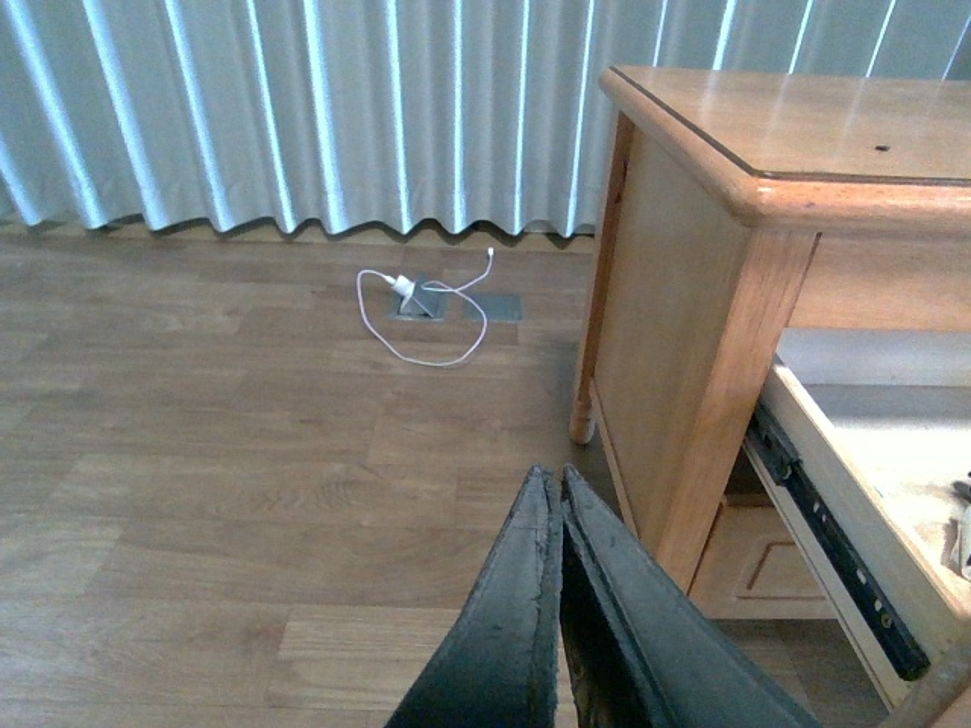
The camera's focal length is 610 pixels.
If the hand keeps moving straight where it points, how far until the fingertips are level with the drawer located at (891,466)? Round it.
26 centimeters.
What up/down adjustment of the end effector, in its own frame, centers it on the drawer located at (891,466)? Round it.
Down 20 centimeters.
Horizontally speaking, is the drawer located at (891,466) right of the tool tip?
Yes.
